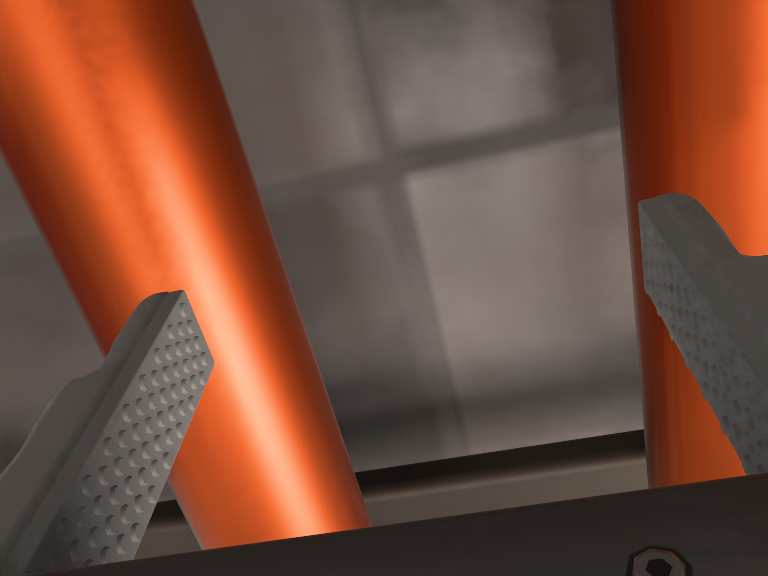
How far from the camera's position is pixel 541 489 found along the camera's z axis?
310 millimetres

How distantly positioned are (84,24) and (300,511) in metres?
0.15

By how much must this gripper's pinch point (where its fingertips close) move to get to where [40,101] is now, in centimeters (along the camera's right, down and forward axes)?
(-8.2, -4.1, 1.1)

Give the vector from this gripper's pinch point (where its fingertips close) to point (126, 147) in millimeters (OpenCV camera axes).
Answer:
(-66, -33, 18)

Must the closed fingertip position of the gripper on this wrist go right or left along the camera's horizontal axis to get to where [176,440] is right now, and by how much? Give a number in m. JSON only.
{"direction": "left", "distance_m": 0.045}

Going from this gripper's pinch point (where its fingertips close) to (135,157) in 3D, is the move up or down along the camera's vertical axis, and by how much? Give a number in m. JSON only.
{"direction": "up", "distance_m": 0.031}

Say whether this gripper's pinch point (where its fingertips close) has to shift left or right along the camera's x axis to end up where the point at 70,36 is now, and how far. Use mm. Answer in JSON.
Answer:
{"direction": "left", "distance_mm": 73}

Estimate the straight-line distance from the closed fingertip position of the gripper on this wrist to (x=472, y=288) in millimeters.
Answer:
166

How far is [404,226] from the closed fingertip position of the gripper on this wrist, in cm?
15.1

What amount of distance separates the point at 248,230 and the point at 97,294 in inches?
1.67

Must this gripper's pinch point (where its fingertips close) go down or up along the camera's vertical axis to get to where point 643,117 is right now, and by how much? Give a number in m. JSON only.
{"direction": "up", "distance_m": 0.042}

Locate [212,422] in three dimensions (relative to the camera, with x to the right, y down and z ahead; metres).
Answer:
(-0.049, 0.038, 0.208)

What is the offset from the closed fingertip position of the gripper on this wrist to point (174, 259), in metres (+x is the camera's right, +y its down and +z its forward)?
(-0.059, -0.007, 0.032)

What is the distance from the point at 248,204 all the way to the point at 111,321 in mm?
48

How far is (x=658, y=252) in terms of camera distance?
13.0cm

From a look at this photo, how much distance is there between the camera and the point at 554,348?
0.33 meters

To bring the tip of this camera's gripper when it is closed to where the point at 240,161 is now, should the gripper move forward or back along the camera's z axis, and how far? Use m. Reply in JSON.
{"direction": "forward", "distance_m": 0.045}

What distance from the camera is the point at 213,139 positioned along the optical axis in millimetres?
185

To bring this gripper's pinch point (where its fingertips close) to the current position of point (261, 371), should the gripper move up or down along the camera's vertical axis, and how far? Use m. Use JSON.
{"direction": "down", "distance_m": 0.024}

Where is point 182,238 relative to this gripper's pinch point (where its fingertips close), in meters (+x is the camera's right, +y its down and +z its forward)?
(-0.056, -0.012, 0.031)
